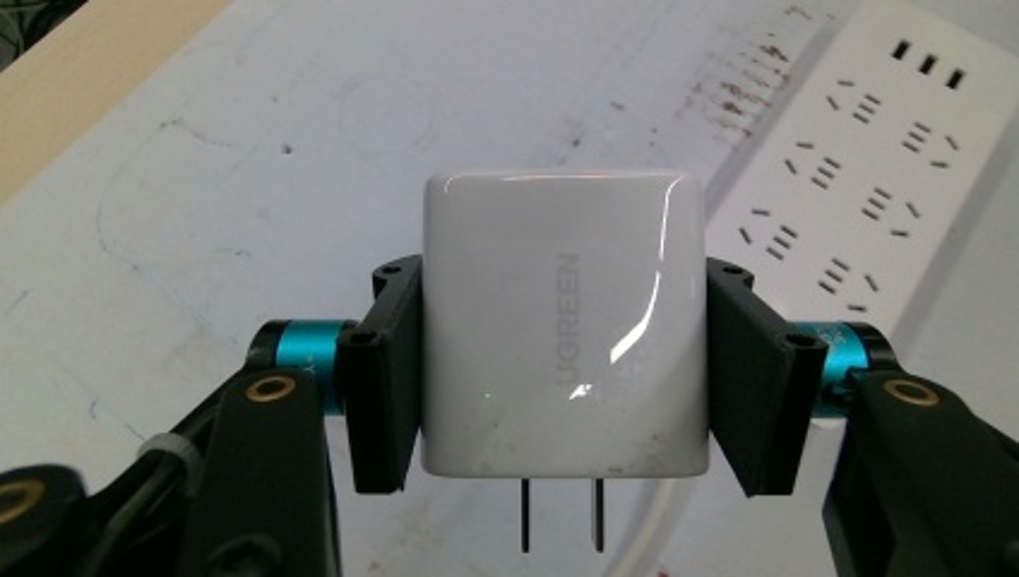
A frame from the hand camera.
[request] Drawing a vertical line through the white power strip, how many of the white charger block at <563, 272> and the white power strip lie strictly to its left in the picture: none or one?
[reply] one
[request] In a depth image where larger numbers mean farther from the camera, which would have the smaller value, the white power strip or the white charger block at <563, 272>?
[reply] the white charger block
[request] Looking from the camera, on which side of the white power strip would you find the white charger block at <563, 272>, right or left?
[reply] left
